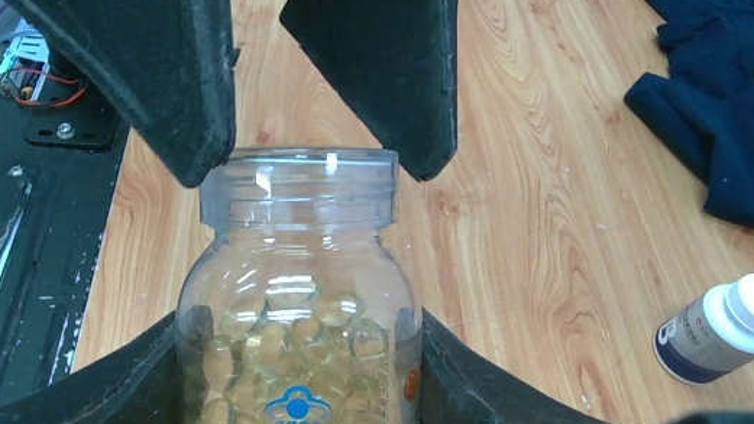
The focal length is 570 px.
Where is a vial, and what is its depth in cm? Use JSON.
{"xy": [303, 378], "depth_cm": 9.7}
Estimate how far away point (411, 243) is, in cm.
45.3
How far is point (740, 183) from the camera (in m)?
0.48
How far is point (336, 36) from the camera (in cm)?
16.3
